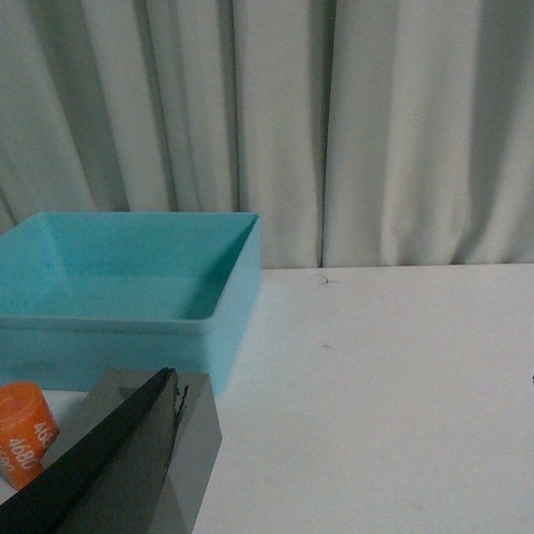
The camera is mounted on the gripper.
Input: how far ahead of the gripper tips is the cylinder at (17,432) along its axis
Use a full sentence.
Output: Along the gripper's pointing direction, the cylinder at (17,432) lies ahead of the fingertips by 14.4 cm.
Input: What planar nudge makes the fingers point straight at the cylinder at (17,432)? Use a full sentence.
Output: In the wrist camera view, aligning the jaws with the cylinder at (17,432) takes a move of 21.9 cm to the left and 19.4 cm down.
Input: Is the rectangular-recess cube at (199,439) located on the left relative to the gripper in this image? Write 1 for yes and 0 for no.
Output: 1
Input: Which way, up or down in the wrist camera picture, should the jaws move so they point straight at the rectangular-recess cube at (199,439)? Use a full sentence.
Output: Going by the hand-eye camera, the hand must shift toward the rectangular-recess cube at (199,439) down.
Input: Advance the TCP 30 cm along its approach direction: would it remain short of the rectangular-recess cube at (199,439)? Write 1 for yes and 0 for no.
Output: 0
